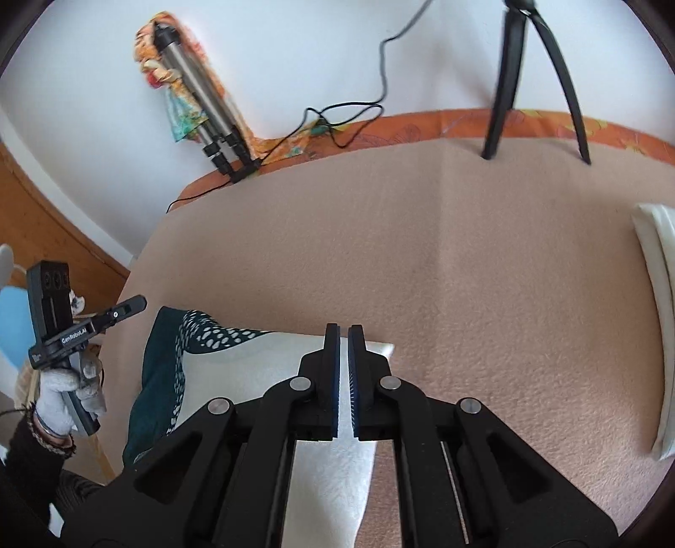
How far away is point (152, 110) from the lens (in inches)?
14.15

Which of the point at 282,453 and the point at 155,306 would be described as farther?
the point at 155,306

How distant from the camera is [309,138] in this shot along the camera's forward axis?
1.190 ft

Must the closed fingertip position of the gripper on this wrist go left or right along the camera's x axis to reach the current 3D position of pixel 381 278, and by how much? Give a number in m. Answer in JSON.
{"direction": "right", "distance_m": 0.034}

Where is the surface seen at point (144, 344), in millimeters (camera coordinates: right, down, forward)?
(-267, 105, 281)

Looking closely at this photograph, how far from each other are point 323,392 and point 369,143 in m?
0.306

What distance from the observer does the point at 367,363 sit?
8.9cm

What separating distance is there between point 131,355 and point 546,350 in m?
0.480

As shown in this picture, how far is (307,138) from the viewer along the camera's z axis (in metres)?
0.366

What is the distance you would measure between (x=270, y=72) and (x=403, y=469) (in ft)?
1.388

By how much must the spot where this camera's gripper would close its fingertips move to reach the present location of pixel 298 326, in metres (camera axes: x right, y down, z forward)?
(-0.034, 0.012, 0.085)

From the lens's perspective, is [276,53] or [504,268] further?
[276,53]

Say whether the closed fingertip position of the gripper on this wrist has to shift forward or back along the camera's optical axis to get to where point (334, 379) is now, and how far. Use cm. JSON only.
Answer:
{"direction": "back", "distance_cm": 4.7}

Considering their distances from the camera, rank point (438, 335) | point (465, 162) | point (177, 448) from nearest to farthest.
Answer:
point (177, 448)
point (438, 335)
point (465, 162)

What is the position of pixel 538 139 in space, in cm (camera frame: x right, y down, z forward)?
(23.7, -15.2, 21.1)

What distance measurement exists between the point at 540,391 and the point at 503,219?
13.9cm

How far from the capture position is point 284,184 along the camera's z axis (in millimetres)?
328

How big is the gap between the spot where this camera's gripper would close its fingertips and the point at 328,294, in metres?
0.092

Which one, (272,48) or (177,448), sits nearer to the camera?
(177,448)

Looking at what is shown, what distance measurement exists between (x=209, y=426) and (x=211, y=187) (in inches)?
19.74

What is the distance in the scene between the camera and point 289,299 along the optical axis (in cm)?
23.3

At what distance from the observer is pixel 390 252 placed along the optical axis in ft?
0.704

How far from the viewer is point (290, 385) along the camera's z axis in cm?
7.6

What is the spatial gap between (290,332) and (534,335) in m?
0.191

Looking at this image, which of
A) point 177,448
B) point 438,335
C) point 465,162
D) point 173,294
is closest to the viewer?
point 177,448

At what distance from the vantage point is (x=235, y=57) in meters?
0.263

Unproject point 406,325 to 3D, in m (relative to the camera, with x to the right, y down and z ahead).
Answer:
(0.049, 0.040, 0.179)
